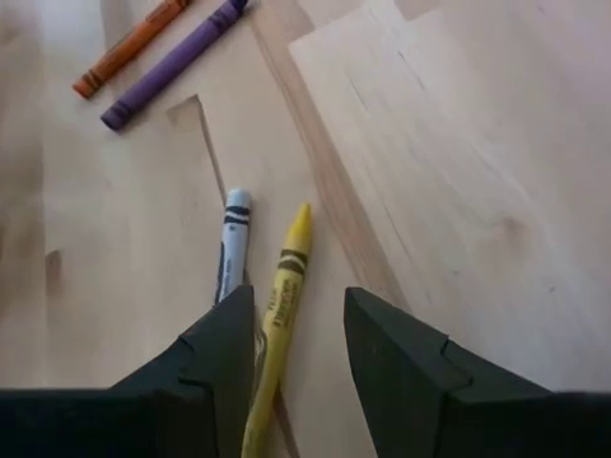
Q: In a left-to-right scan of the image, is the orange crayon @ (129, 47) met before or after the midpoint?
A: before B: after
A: A
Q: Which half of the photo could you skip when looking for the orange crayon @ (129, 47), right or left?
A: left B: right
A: B
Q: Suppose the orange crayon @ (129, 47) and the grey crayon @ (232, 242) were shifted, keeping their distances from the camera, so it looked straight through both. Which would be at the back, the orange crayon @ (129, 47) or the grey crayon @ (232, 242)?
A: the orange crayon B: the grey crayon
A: A
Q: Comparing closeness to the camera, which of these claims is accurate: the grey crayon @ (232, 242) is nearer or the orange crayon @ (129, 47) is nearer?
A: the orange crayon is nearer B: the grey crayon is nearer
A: B
